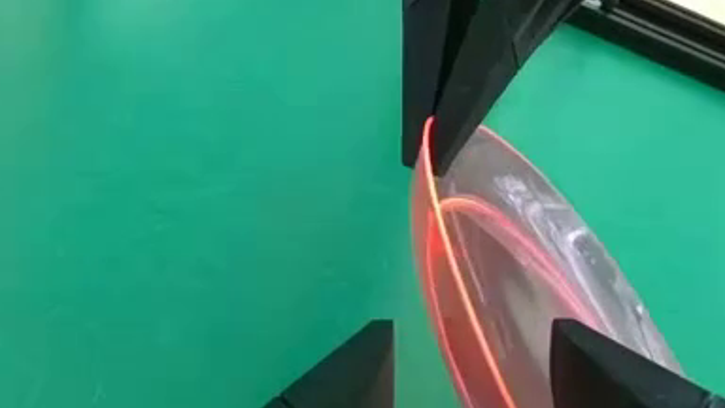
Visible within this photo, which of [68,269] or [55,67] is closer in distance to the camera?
[68,269]

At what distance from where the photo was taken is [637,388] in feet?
0.24

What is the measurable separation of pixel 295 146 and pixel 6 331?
155mm

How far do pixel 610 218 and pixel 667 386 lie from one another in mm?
295

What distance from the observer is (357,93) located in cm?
36.6

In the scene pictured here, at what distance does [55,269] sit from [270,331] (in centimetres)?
9.0

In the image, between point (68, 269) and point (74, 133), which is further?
point (74, 133)

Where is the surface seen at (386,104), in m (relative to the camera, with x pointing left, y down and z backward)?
(-0.015, -0.058, -0.365)

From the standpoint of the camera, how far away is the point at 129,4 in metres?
0.37

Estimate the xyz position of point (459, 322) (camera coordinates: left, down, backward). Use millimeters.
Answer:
(-20, 24, -123)

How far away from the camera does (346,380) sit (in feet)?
0.26

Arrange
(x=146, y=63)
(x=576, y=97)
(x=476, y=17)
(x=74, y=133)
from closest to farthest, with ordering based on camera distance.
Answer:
(x=476, y=17), (x=74, y=133), (x=146, y=63), (x=576, y=97)

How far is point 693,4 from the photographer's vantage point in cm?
54.4

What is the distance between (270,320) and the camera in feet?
0.86

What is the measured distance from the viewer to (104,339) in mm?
241

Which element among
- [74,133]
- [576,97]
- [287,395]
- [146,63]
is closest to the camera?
[287,395]

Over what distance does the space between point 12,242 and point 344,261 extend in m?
0.14

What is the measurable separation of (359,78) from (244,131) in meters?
0.09

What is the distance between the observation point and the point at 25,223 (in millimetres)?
266

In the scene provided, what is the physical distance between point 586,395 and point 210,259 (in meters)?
0.21

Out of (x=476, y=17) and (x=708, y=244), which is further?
(x=708, y=244)

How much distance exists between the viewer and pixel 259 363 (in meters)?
0.25

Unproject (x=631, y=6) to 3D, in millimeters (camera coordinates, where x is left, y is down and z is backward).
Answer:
(-221, -162, -495)
